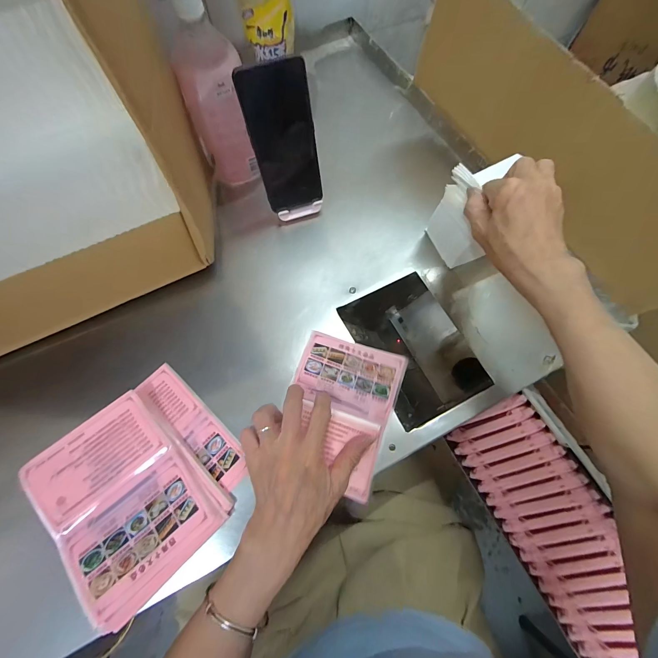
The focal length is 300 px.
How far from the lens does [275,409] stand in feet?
1.056

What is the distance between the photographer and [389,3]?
58.2 cm

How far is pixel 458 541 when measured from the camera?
1.410ft

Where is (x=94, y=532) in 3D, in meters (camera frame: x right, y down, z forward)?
(-0.223, 0.193, 0.285)

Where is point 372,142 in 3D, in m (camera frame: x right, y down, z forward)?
(0.073, -0.309, 0.495)

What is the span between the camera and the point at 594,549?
33.8 cm

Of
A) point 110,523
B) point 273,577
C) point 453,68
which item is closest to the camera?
point 273,577

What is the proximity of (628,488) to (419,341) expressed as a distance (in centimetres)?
31.9

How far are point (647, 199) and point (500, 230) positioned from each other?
0.548ft

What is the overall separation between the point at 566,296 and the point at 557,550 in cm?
32.4

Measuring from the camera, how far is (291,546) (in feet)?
0.858

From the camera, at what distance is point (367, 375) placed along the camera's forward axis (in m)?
0.363

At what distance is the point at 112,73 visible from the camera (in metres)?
0.209

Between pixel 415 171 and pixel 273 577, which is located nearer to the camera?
pixel 273 577

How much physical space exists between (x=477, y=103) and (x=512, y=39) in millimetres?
71

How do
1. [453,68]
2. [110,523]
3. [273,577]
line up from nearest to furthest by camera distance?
[273,577] < [110,523] < [453,68]

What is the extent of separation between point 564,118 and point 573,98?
0.059 ft

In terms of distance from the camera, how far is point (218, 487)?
1.015ft

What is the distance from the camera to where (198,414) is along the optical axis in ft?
1.119

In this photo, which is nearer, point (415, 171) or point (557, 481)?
point (557, 481)

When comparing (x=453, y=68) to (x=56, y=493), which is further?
(x=453, y=68)

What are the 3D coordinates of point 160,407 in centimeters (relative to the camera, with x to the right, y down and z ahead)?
(-19.4, 9.1, 34.5)

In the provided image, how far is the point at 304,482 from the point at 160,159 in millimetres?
322
